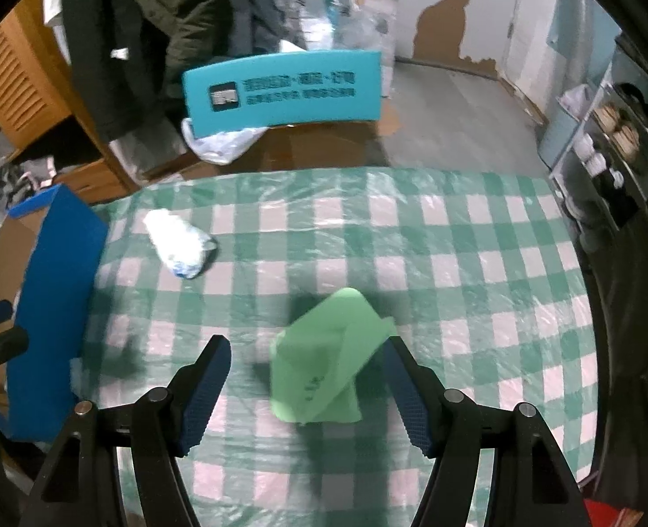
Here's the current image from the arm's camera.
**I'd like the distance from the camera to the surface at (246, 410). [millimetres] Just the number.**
216

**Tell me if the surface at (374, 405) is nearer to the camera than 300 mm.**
yes

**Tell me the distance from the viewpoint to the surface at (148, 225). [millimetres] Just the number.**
255

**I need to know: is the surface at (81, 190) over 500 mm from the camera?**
yes

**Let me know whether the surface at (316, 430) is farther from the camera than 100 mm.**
yes

